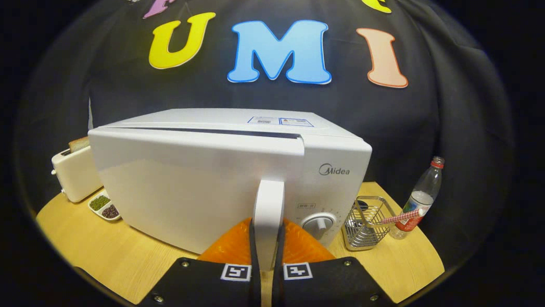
Which is farther out, pixel column 338, row 47 or pixel column 397, row 195?
Answer:
pixel column 397, row 195
Does pixel column 395, row 228 appear deeper in the image than pixel column 331, row 86? (Y/N)
Answer:
N
Where along the depth axis is pixel column 379, row 256, counting from the camera? In mm, please.
Answer:
207 mm
From this vantage point, how far off is pixel column 327, row 140? In mm, please.
Answer:
130 mm
From this vantage point, how far off is pixel column 291, row 168? In mm, please.
Answer:
131 mm
How far does pixel column 397, row 195 sit from pixel column 327, row 140? In mm, please.
Answer:
604 mm
